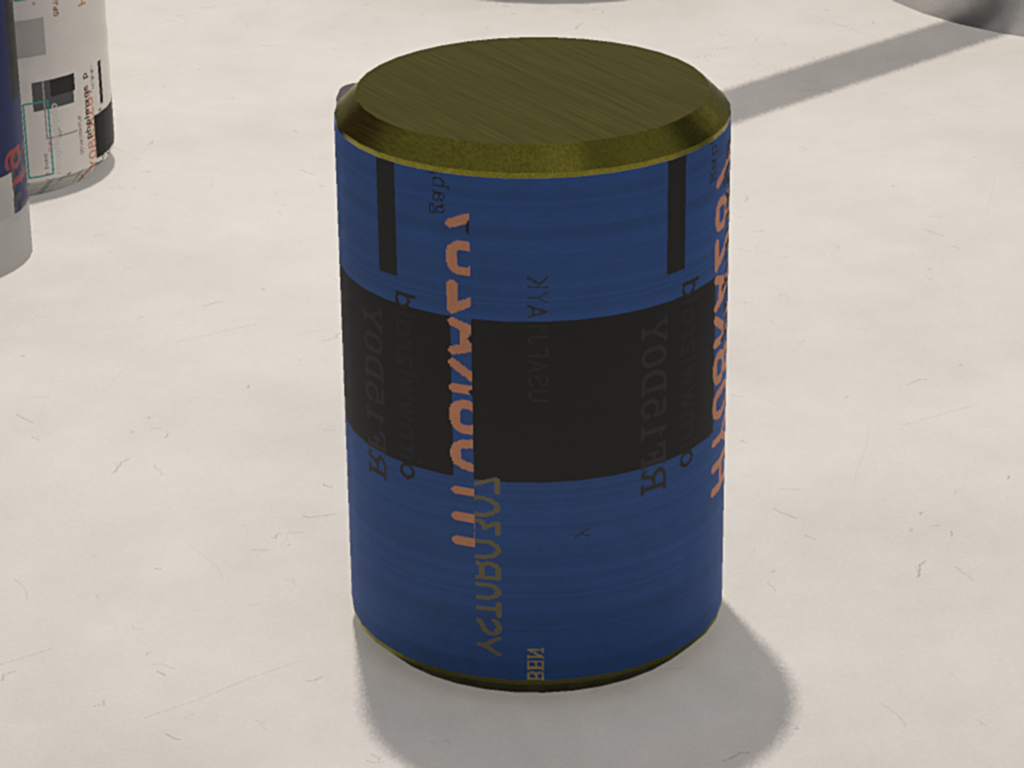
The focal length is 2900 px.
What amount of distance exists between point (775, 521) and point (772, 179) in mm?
221

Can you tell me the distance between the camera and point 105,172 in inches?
32.89

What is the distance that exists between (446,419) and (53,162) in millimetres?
311

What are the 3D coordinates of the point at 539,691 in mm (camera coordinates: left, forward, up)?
(-5, 553, -59)

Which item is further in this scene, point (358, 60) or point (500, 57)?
point (358, 60)

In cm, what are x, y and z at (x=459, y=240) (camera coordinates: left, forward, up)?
(0.9, 51.6, 2.5)

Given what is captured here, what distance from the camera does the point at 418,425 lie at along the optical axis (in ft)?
1.755

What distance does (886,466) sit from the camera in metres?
0.646

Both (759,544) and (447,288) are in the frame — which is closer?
(447,288)

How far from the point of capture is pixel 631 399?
530mm

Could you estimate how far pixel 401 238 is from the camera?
1.713 ft

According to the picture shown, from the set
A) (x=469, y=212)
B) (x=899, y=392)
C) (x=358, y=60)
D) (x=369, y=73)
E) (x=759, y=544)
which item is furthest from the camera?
(x=358, y=60)

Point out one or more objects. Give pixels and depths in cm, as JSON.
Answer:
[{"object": "can", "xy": [534, 357], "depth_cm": 52.2}]

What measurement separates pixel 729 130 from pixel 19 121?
0.916 feet

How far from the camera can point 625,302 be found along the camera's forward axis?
522 millimetres

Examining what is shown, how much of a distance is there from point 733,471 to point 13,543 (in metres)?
0.158

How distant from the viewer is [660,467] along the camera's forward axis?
539mm

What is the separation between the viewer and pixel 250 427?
0.669 m
